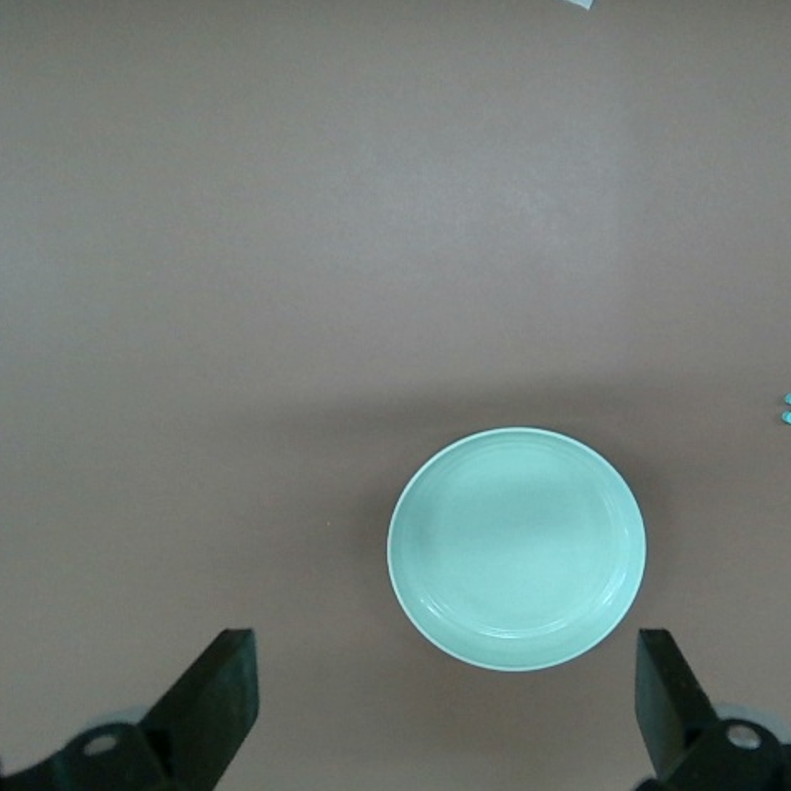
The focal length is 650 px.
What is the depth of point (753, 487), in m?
0.511
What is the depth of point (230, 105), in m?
0.458
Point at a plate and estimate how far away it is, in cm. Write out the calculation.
Position in the image: (519, 534)
Edges: (428, 637), (604, 461)
Size in the image = √((604 - 428)² + (637 - 461)²) = 249 px
Physical size ≈ 19.5 cm
Depth = focal length · physical size / size in the image = 650 · 19.5 / 249 = 50.9 cm
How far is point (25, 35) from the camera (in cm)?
44.8
